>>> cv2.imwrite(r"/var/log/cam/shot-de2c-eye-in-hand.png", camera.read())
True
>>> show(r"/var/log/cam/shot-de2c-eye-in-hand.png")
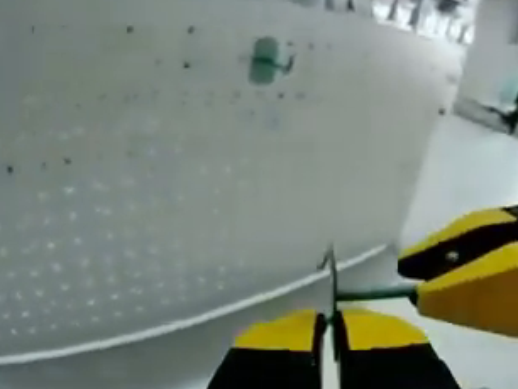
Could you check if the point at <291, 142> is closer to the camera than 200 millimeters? No
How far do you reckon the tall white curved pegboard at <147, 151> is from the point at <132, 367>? 244 millimeters
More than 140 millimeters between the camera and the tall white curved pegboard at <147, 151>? Yes
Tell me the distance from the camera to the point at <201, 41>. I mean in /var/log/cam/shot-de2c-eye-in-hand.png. 278 millimeters
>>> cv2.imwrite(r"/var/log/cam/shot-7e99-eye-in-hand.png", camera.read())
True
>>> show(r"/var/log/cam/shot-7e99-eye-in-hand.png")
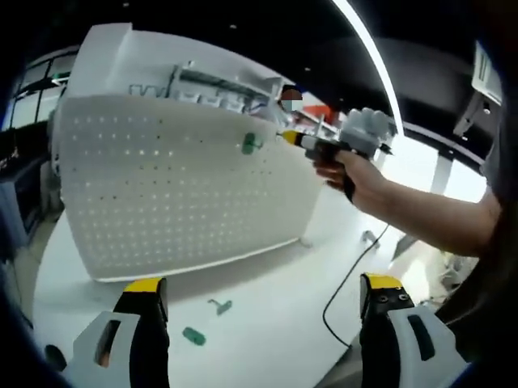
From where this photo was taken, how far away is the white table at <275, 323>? 293 millimeters
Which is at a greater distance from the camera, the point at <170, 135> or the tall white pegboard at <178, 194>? The tall white pegboard at <178, 194>
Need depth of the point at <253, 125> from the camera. 328 millimeters
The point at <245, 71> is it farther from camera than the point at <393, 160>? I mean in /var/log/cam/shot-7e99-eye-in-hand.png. No
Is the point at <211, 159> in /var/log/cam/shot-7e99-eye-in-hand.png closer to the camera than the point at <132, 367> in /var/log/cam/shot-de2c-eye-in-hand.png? Yes
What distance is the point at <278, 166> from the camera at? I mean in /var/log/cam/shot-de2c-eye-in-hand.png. 391 millimeters
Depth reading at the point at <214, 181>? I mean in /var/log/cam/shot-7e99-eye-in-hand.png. 330 millimeters
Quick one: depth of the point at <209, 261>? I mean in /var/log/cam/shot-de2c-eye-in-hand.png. 402 millimeters
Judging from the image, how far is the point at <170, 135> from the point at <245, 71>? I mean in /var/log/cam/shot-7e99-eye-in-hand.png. 3086 millimeters
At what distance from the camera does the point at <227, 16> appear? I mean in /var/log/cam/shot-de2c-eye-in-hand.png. 277 millimeters
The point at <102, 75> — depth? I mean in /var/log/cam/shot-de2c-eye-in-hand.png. 250 millimeters
